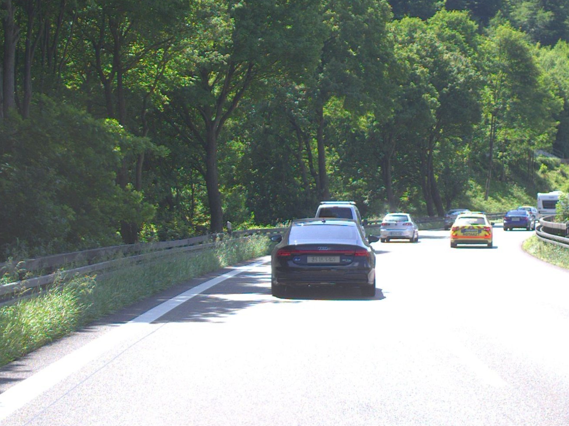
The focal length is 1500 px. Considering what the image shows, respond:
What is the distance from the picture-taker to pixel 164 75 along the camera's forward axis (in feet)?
182

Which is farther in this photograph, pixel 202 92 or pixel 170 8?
pixel 202 92

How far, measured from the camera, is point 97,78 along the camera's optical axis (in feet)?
162

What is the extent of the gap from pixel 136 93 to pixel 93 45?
14.0 ft

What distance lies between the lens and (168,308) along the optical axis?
2293 cm

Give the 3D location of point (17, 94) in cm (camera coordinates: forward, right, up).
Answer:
(3679, -653, 289)

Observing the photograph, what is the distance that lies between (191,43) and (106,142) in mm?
17366

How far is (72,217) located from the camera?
1294 inches

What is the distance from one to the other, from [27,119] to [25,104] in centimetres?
71

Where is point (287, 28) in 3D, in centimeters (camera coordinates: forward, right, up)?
(5933, 12, 725)

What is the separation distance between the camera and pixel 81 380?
1337cm

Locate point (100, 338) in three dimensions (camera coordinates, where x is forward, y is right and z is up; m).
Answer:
(17.58, -2.15, -1.47)

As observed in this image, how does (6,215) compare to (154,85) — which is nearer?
(6,215)

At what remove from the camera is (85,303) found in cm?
1875

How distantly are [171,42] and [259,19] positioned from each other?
400 inches

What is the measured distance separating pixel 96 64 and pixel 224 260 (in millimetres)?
15033

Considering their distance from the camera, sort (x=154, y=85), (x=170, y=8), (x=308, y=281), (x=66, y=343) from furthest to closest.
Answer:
(x=154, y=85)
(x=170, y=8)
(x=308, y=281)
(x=66, y=343)

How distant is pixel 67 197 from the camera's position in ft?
112

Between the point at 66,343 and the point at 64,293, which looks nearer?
the point at 66,343

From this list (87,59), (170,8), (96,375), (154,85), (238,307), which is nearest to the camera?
(96,375)

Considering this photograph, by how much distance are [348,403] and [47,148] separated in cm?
2457

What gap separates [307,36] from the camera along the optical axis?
60.2 meters

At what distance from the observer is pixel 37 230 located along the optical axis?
3053cm
